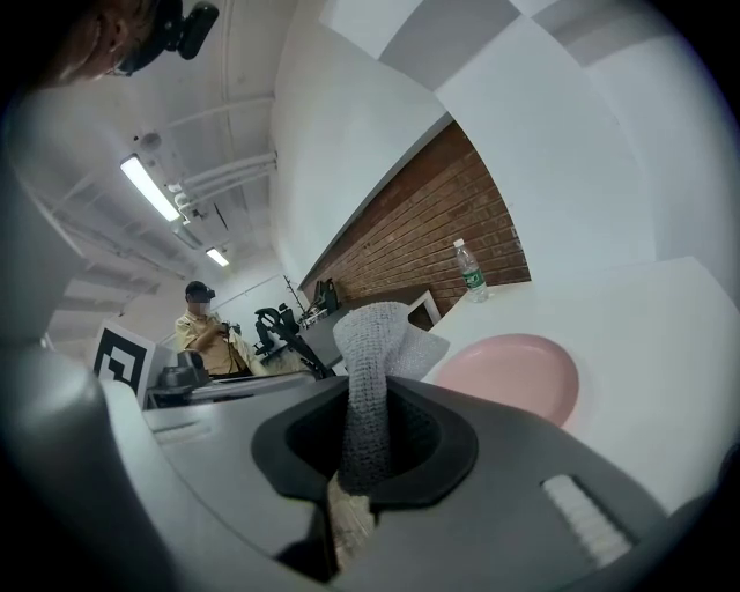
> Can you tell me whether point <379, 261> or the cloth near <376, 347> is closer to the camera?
cloth near <376, 347>
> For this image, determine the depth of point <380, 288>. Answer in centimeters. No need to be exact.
164
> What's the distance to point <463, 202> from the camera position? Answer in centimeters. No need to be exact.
71
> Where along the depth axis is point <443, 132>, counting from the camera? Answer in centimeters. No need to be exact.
59
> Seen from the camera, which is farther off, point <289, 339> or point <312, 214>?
point <312, 214>
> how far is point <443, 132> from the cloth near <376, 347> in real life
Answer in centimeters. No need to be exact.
93
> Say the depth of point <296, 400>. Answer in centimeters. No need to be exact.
7
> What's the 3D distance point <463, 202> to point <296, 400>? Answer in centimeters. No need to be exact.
91
